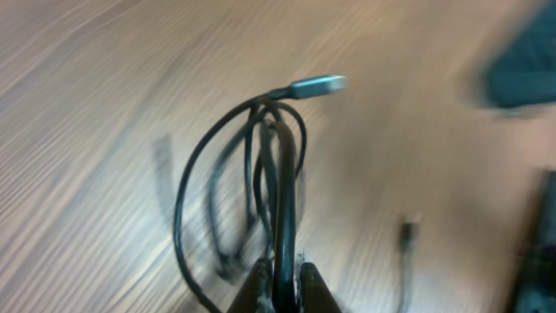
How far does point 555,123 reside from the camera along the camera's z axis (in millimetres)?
498

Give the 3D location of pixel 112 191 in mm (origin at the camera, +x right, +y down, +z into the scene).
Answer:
(-163, 35, 341)

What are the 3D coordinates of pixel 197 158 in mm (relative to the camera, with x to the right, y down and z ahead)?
(-86, 2, 369)

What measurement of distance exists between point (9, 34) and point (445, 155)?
1.724ft

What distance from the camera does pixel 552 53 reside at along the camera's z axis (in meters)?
0.104

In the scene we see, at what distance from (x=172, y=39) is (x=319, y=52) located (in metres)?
0.184

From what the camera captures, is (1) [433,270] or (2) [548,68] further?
(1) [433,270]

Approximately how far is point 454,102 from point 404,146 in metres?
0.116

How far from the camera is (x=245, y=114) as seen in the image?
0.397 m

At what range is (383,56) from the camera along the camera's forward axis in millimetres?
468

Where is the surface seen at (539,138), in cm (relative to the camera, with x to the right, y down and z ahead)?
(38.9, -2.7, 48.2)

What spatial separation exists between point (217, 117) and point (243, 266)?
0.165m

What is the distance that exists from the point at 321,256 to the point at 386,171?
133 millimetres

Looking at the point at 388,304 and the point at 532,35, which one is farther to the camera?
the point at 388,304

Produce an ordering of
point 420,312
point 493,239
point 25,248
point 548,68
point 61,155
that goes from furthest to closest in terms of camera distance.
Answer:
point 493,239 → point 420,312 → point 61,155 → point 25,248 → point 548,68

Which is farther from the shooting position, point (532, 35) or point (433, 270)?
point (433, 270)

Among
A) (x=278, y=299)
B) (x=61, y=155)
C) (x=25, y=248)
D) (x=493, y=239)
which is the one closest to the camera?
(x=278, y=299)

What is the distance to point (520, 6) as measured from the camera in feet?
1.869

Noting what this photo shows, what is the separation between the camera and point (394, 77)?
461 millimetres

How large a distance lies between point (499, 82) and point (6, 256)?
0.387 m

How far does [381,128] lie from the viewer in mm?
430

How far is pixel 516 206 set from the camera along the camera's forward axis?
436mm

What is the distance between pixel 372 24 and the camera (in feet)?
1.585
